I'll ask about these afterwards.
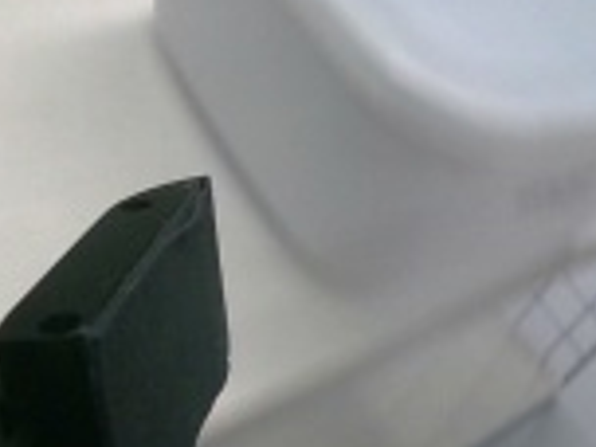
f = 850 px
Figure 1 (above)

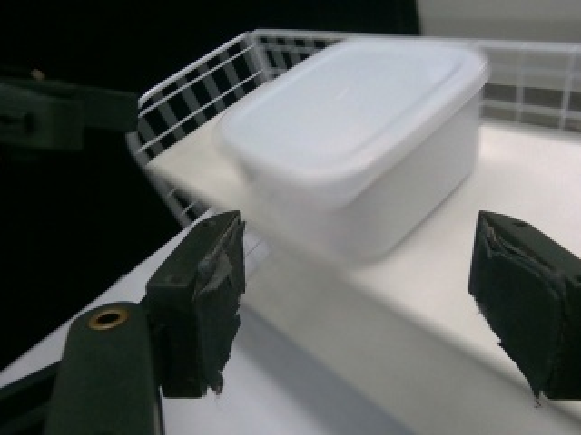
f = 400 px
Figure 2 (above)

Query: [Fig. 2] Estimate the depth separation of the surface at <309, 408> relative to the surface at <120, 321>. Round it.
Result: 29 centimetres
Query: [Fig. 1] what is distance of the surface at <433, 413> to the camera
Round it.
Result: 42 centimetres
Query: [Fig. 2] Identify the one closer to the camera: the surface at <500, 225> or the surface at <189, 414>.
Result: The surface at <500, 225>
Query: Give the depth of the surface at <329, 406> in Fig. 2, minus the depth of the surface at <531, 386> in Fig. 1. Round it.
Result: -10 centimetres
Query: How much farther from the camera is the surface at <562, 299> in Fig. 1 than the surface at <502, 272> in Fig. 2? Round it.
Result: 45 centimetres
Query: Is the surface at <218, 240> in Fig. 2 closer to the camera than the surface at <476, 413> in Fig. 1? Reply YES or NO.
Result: YES
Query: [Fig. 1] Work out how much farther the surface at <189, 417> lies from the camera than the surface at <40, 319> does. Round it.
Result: 2 centimetres
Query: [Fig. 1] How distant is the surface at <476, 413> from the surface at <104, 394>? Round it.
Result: 38 centimetres
